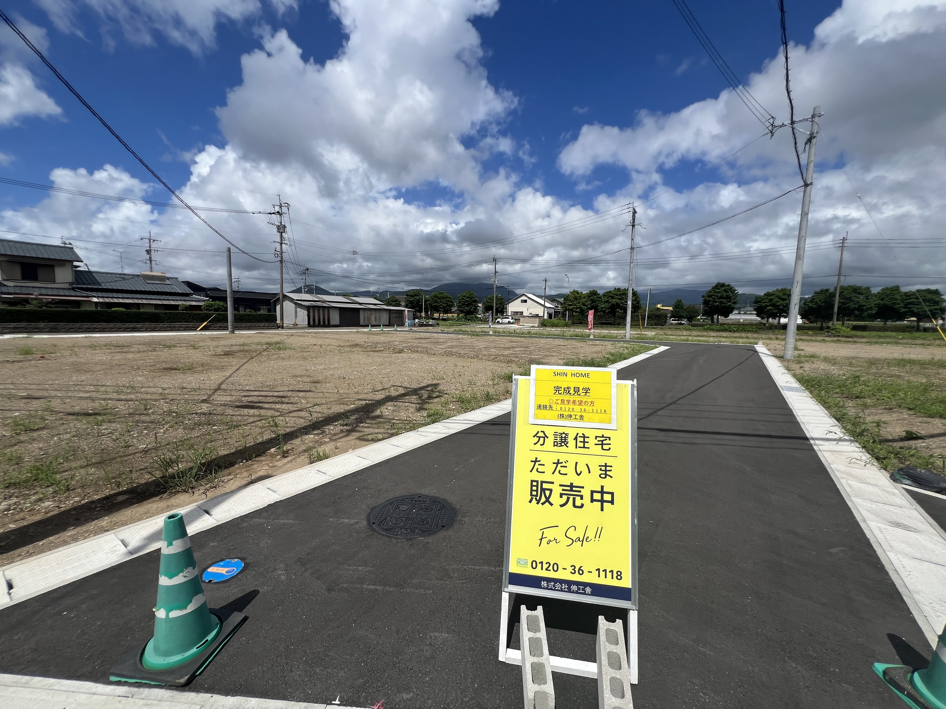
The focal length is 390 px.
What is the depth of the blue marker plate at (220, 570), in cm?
298.0
